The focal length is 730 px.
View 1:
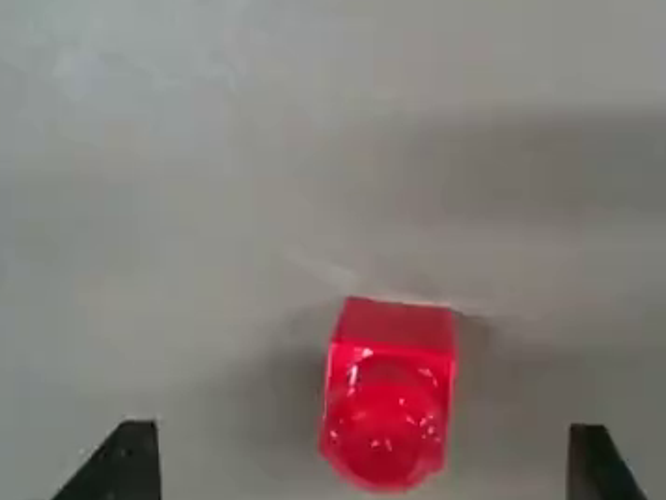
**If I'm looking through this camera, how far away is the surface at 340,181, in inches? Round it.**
8 inches

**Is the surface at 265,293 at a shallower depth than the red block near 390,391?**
Nope

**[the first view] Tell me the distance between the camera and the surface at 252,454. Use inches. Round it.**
9 inches

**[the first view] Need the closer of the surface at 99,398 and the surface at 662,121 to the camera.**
The surface at 662,121

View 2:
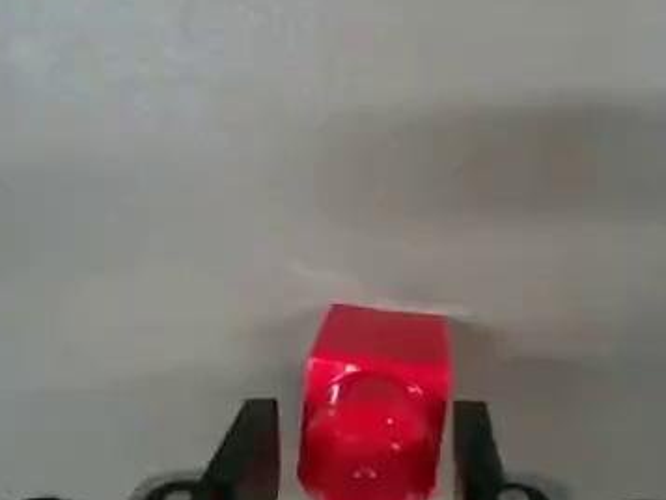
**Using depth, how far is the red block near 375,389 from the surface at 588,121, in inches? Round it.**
3 inches

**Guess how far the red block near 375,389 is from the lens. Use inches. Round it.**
6 inches

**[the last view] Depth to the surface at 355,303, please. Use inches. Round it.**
7 inches

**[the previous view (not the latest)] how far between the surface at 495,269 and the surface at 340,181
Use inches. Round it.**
2 inches

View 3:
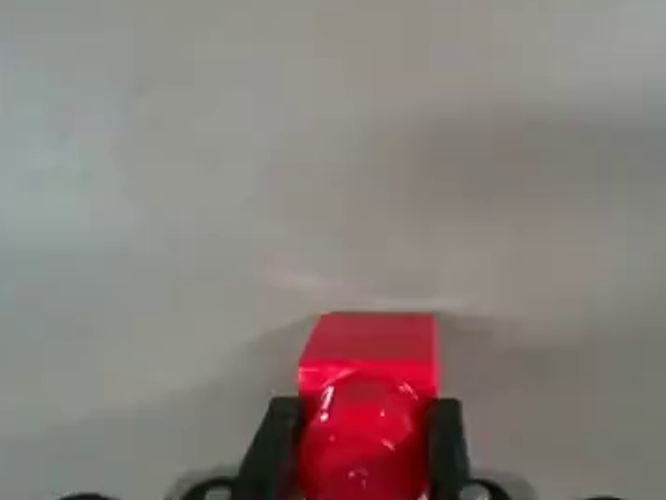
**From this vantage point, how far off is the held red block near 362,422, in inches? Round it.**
6 inches

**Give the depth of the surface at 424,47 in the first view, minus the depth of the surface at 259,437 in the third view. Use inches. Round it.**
2 inches

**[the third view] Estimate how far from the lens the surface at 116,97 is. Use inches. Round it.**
7 inches

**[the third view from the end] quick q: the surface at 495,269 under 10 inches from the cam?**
Yep

